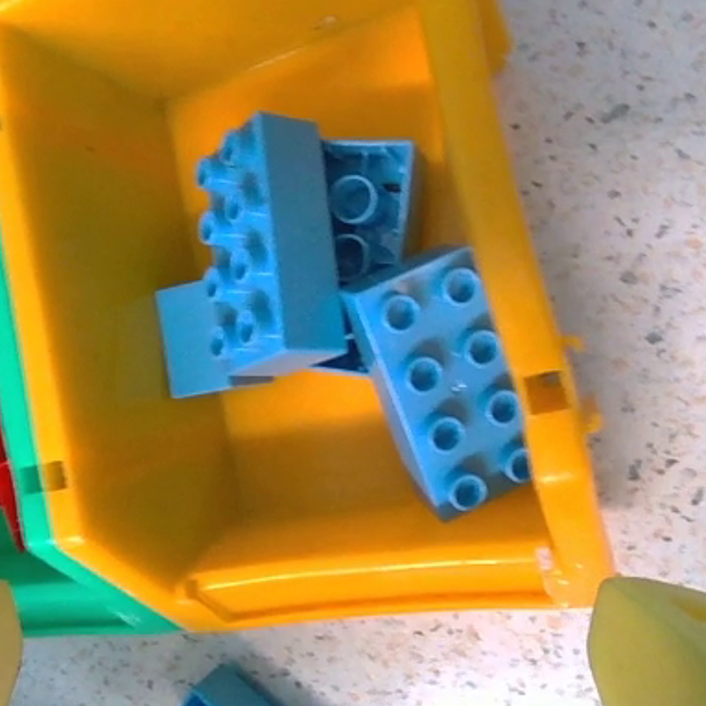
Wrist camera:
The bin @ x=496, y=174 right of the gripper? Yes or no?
Yes.

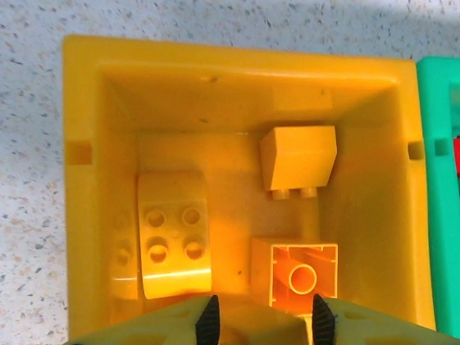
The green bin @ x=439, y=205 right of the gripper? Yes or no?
Yes.

